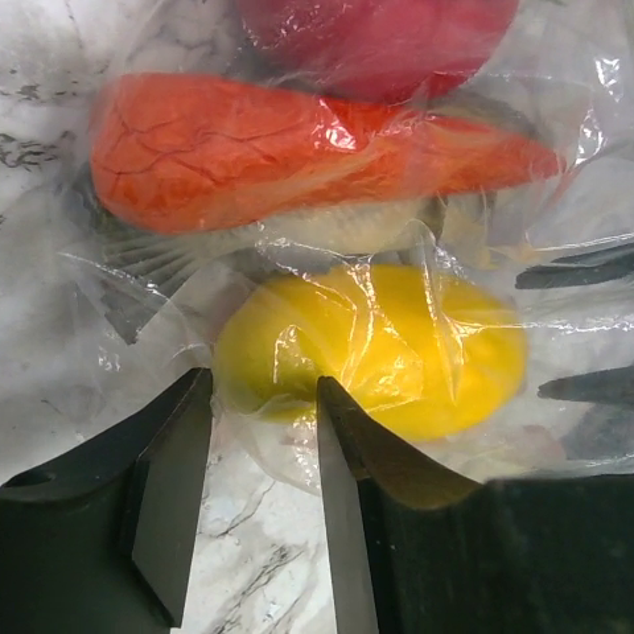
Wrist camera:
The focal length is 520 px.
(1) Which way should the orange carrot be pushed to move it toward the middle of the photo, left or right? Answer in JSON.
Solution: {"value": "right"}
(2) Which way, left or right in the camera's view, would the orange carrot move if kicked on the side turned toward the red tomato at (391, 52)? Answer in JSON.
Solution: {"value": "left"}
(3) Measuring distance in pixels from the image's bottom edge, which of the orange carrot or the red tomato at (391, 52) is farther? Answer in JSON.
Solution: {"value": "the red tomato"}
(4) Looking at a transparency of this image from the side where it reads correctly, is the yellow lemon to the right or left? Answer in JSON.
Solution: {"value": "right"}
(5) Seen from the camera, would moving rightward make the gripper's sideways miss of the yellow lemon worse? Answer in JSON.
Solution: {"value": "no"}
